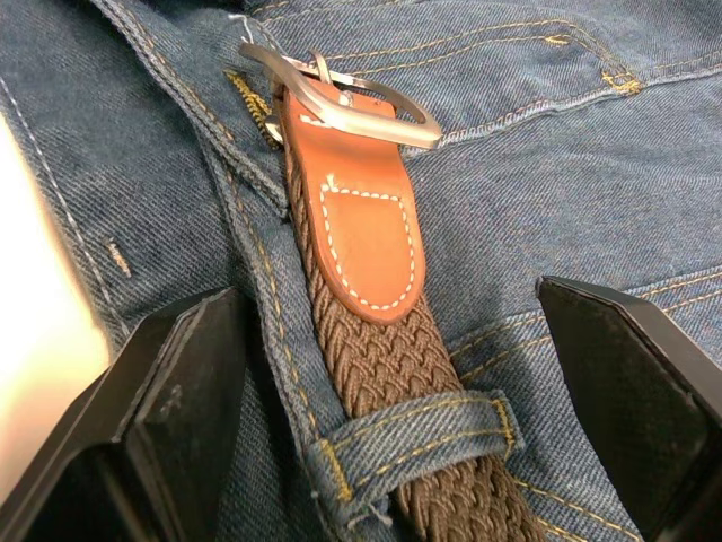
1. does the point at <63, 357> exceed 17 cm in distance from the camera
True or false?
False
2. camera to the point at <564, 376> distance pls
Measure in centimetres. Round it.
9 cm
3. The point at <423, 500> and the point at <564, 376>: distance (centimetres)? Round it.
4 cm
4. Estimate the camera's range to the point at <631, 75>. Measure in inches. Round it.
7 in
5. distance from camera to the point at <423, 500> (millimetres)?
73 mm
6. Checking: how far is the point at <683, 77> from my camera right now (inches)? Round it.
7 in
